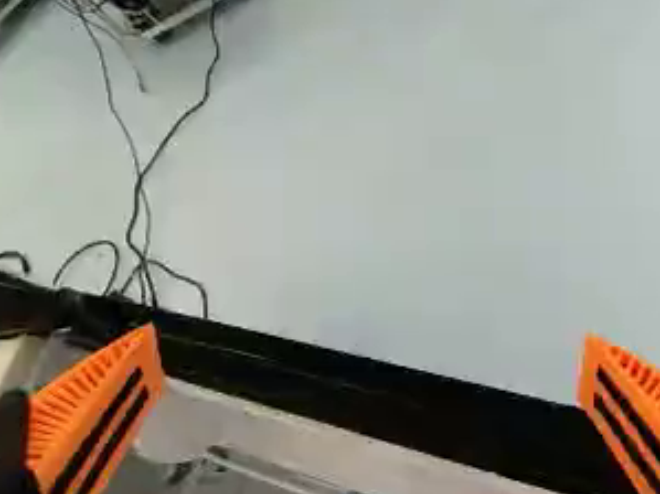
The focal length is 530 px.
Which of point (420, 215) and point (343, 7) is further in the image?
point (343, 7)

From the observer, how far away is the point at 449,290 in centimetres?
112.1

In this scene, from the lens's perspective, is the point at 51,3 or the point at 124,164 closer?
the point at 124,164

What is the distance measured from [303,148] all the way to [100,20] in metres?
1.086

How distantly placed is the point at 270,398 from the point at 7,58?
2.322m

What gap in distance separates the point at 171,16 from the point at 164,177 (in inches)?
21.34

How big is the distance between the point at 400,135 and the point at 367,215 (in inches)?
8.85

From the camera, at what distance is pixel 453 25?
1.362m

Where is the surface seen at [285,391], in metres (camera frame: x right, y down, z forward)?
(-0.025, 0.083, 0.312)

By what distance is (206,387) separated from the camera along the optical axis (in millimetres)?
343

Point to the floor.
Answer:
(334, 95)

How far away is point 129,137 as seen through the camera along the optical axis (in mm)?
1689

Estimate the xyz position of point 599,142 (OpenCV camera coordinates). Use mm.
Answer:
(591, -230, 1102)

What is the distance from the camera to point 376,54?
4.681ft

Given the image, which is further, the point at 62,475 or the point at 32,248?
the point at 32,248

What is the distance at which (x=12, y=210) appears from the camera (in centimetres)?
177.6

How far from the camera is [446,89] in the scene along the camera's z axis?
1.300 meters

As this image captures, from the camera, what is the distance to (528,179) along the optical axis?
1.137 m
